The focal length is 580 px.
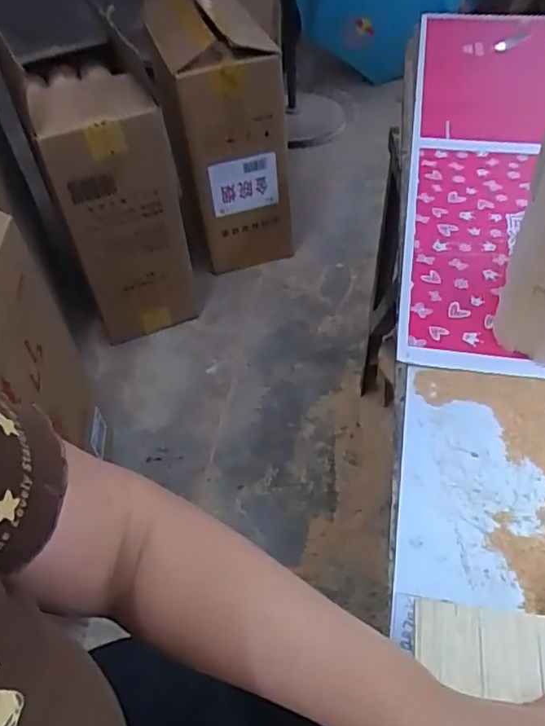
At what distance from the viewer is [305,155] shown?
214.7cm

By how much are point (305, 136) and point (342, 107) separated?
40.7 centimetres

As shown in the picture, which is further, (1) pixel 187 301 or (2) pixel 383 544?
(1) pixel 187 301

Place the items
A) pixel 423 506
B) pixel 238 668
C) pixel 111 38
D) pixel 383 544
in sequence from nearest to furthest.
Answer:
pixel 238 668
pixel 423 506
pixel 383 544
pixel 111 38

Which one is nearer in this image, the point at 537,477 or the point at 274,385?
the point at 537,477

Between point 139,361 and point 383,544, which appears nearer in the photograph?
point 383,544

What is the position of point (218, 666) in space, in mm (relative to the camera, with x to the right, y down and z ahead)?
(-28, 158, 302)

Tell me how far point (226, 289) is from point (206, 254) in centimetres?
10.9

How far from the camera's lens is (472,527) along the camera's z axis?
0.423 metres

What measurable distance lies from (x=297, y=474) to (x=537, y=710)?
3.146 ft

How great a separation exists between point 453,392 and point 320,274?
4.088ft

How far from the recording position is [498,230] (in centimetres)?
65.8

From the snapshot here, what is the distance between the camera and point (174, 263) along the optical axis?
1.504 metres

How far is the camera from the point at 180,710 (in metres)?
0.413

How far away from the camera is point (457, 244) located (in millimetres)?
647

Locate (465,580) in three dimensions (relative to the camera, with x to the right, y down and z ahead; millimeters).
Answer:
(133, 150, 399)

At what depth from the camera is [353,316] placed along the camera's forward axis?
157.7 centimetres

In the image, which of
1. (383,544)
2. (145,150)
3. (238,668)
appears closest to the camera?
(238,668)

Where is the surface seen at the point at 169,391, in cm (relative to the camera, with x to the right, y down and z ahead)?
(-26.2, 7.3, 148.2)

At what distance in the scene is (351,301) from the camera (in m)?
1.597

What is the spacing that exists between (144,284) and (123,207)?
0.246 metres

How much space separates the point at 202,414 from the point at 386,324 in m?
0.520

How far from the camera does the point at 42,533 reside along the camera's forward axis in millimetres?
267
